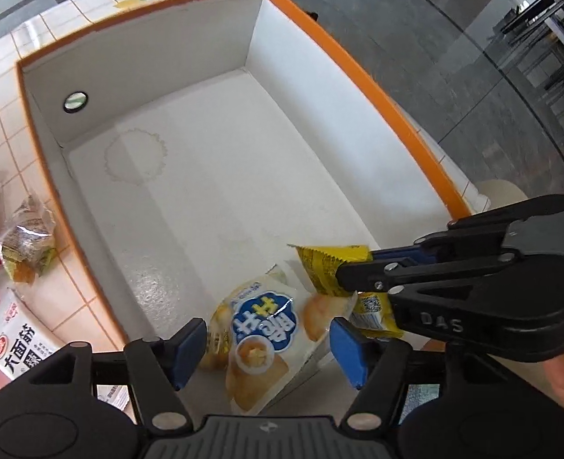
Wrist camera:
So how far away from us is the spot at pixel <255, 75> in this picture? A rough figure will do.
Answer: Approx. 32 centimeters
whats closer to the camera the spot at pixel <212, 204> or the spot at pixel <488, 120>
Answer: The spot at pixel <212, 204>
camera to the spot at pixel <69, 67> distance pls
A rough figure will do.
Answer: Approx. 18 centimeters
How far back from the lens is the spot at pixel <490, 130>? A rough figure will do.
Answer: Approx. 113 centimeters
So how far is the spot at pixel <490, 130> from the spot at pixel <69, 67>? A rough figure will do.
Answer: Approx. 142 centimeters
Range to the spot at pixel <115, 15>? A rough figure will do.
Answer: Approx. 17 centimeters
